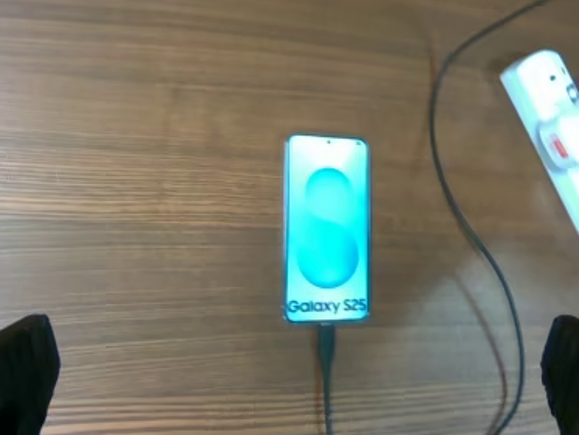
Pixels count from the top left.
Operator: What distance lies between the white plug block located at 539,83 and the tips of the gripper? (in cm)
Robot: 45 cm
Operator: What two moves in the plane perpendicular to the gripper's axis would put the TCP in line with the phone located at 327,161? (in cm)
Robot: right 2 cm and down 11 cm
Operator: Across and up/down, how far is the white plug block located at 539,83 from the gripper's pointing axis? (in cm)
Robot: right 22 cm and down 7 cm
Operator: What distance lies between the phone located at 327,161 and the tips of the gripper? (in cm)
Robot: 32 cm
